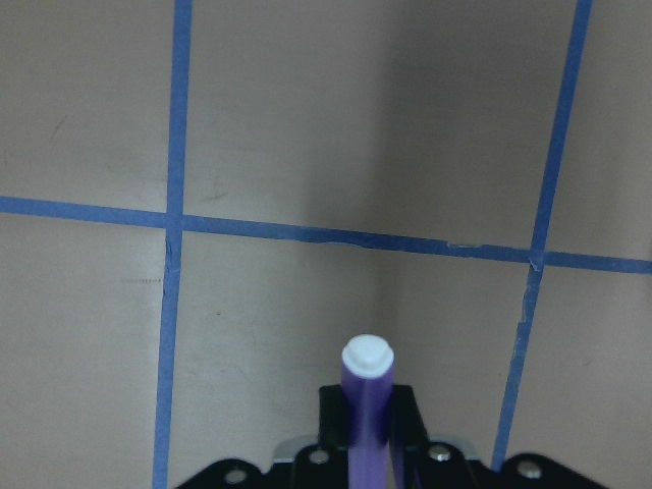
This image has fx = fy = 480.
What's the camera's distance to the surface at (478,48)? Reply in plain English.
That's 28.3 centimeters.

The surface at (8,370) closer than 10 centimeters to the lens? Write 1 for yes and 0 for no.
0

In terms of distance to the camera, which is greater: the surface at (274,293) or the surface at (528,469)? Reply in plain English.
The surface at (274,293), I'd say.

